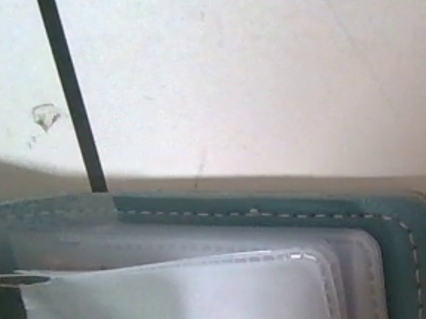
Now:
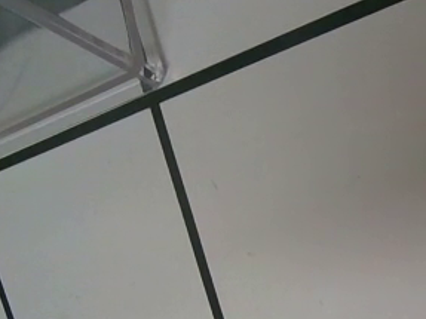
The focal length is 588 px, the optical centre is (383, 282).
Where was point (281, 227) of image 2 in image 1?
out of view
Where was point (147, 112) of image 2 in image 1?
out of view
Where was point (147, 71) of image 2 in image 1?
out of view
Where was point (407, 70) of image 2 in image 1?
out of view
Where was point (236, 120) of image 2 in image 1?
out of view
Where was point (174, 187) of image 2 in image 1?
out of view
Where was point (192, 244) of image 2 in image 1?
out of view
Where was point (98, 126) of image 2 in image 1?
out of view
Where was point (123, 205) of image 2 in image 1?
out of view
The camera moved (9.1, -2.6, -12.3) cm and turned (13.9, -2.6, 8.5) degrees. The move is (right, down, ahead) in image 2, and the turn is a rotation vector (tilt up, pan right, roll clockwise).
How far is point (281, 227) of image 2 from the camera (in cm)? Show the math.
Same point in image 1: out of view, so can't triangulate
Estimated depth ≈ 16.8 cm
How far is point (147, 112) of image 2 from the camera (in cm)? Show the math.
Same point in image 1: out of view, so can't triangulate
Estimated depth ≈ 17.7 cm
